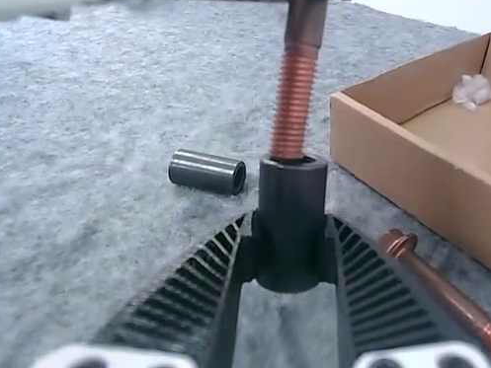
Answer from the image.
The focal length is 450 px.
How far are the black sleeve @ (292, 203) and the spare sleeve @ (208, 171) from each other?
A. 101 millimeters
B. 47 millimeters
A
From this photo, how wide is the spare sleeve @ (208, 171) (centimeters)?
1.6 centimeters.
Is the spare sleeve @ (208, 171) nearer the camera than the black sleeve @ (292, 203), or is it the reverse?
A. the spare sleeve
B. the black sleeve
B
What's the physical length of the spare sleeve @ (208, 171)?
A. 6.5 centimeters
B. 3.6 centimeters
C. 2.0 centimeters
B
